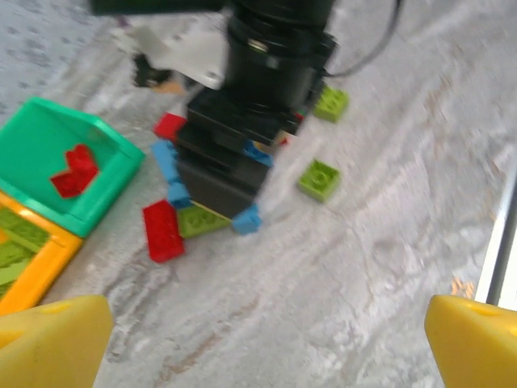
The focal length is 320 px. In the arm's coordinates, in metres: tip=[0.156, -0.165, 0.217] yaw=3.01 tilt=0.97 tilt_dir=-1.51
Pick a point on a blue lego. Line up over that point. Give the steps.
Blue lego: at (246, 222)
Where the gripper would land: (331, 348)
Gap right in the image ≈ -0.068 m
Gap up in the image ≈ 0.112 m
Image right, in the arm's axes = (cos(yaw), sin(yaw)) = (cos(3.01), sin(3.01)) = (-0.991, 0.131)
Image up, in the arm's axes = (-sin(yaw), cos(yaw)) = (-0.131, -0.991)
Move = gap right × image right + gap up × image up = -0.068 × (-0.991, 0.131) + 0.112 × (-0.131, -0.991) = (0.053, -0.120) m
Goal = tip + move = (0.156, -0.165) + (0.053, -0.120) = (0.209, -0.285) m
Length of the move = √(0.053² + (-0.120)²) = 0.131 m
Lined up before moving (within 0.02 m)? 0.131 ≥ 0.02, so no
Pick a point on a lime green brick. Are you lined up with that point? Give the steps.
Lime green brick: at (318, 182)
Where the gripper would land: (331, 348)
Gap right in the image ≈ 0.003 m
Gap up in the image ≈ 0.150 m
Image right, in the arm's axes = (cos(yaw), sin(yaw)) = (cos(3.01), sin(3.01)) = (-0.991, 0.131)
Image up, in the arm's axes = (-sin(yaw), cos(yaw)) = (-0.131, -0.991)
Move = gap right × image right + gap up × image up = 0.003 × (-0.991, 0.131) + 0.150 × (-0.131, -0.991) = (-0.023, -0.148) m
Goal = tip + move = (0.156, -0.165) + (-0.023, -0.148) = (0.133, -0.313) m
Length of the move = √((-0.023)² + (-0.148)²) = 0.150 m
Lined up (within 0.02 m)? 0.150 ≥ 0.02, so no
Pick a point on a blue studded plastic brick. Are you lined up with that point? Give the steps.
Blue studded plastic brick: at (164, 151)
Where the gripper would land: (331, 348)
Gap right in the image ≈ -0.171 m
Gap up in the image ≈ 0.211 m
Image right, in the arm's axes = (cos(yaw), sin(yaw)) = (cos(3.01), sin(3.01)) = (-0.991, 0.131)
Image up, in the arm's axes = (-sin(yaw), cos(yaw)) = (-0.131, -0.991)
Move = gap right × image right + gap up × image up = -0.171 × (-0.991, 0.131) + 0.211 × (-0.131, -0.991) = (0.142, -0.232) m
Goal = tip + move = (0.156, -0.165) + (0.142, -0.232) = (0.298, -0.397) m
Length of the move = √(0.142² + (-0.232)²) = 0.272 m
Lined up (within 0.02 m)? 0.272 ≥ 0.02, so no
